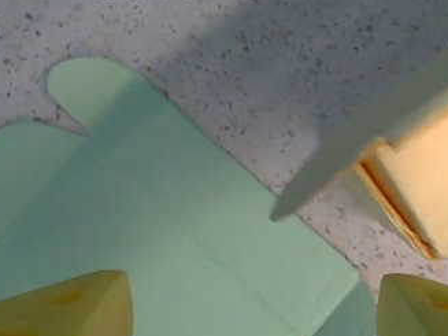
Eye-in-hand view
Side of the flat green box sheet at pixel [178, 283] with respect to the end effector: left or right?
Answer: left
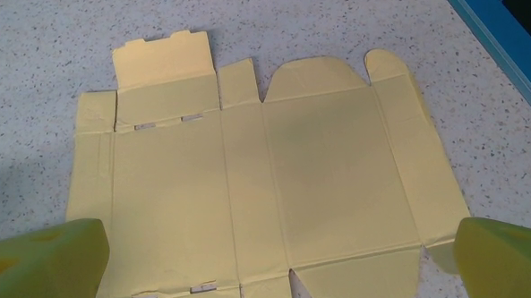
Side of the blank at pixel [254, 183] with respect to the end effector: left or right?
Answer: left
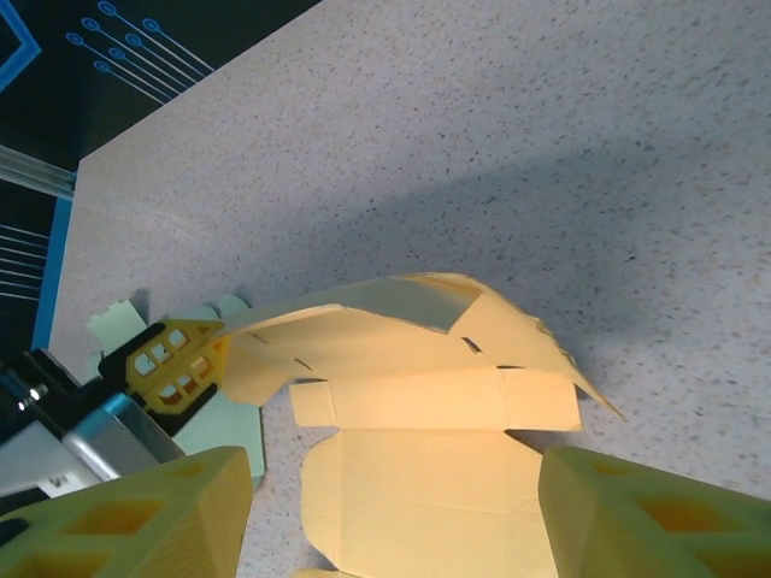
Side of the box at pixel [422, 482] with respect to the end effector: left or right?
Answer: right
